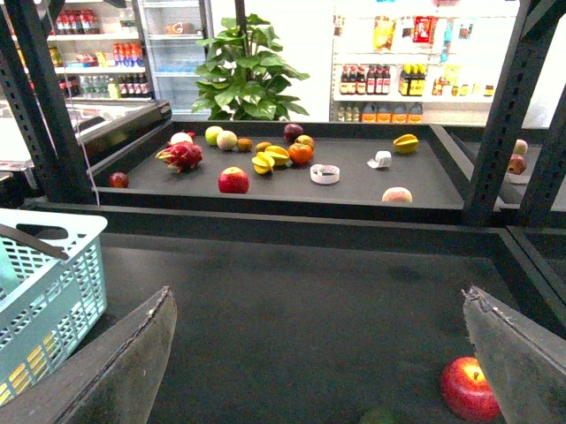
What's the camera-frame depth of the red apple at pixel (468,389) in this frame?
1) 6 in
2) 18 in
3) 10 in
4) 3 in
2
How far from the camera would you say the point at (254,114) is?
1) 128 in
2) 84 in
2
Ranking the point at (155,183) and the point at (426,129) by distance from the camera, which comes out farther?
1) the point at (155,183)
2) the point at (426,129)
2
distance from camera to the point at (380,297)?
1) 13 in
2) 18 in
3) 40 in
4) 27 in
4
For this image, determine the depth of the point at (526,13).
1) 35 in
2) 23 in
2
